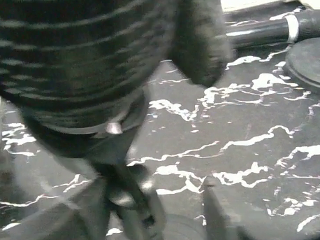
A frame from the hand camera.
the thin pole at (145, 225) lateral offset: Left: 5 millimeters
